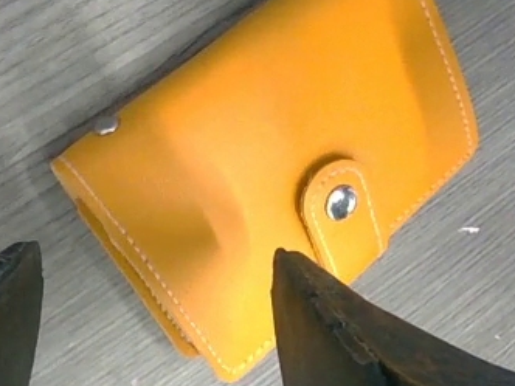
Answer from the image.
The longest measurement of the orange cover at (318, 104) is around 10.6 cm.
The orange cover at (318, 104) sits 16.9 cm from the camera.
